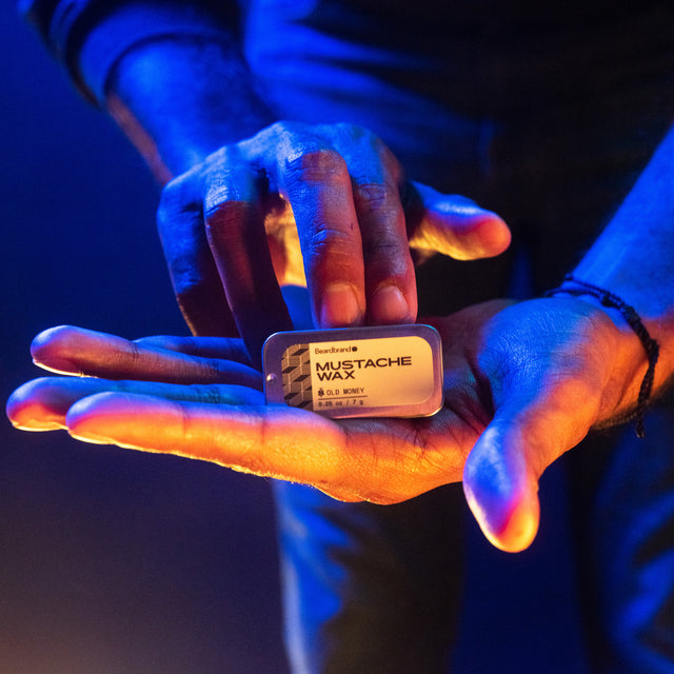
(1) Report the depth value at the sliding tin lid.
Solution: roughly 27.4 centimeters
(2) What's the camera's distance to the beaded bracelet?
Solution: roughly 29.2 centimeters
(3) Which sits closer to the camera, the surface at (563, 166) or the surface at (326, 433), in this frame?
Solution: the surface at (326, 433)
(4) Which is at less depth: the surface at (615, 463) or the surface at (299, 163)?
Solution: the surface at (299, 163)
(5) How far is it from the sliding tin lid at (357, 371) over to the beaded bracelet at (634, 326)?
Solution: roughly 9.9 centimeters
